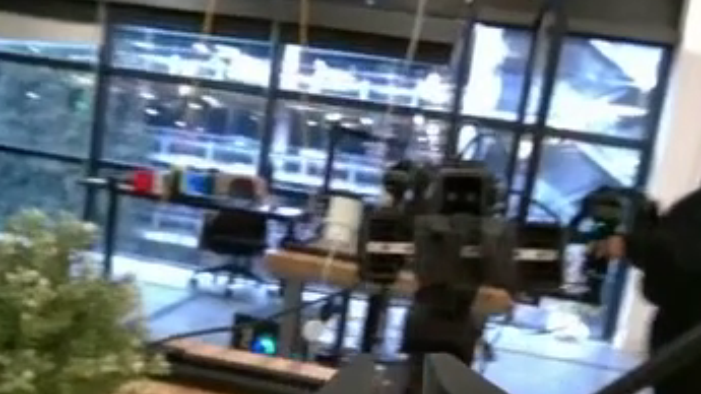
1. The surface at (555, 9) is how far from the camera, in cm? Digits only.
435.4
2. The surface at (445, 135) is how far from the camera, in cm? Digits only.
440.5
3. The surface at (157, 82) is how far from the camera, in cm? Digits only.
472.5
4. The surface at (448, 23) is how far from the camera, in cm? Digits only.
451.8
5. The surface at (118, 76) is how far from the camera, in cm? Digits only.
475.8
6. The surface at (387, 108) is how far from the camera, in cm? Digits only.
448.7
